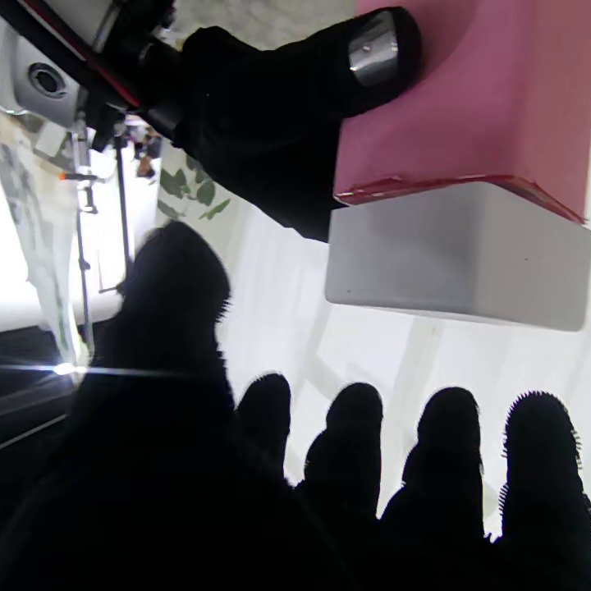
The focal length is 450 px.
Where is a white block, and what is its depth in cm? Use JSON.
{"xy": [455, 251], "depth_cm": 10.5}
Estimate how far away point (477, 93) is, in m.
0.11
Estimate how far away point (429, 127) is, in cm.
11.3
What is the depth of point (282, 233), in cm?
86.7
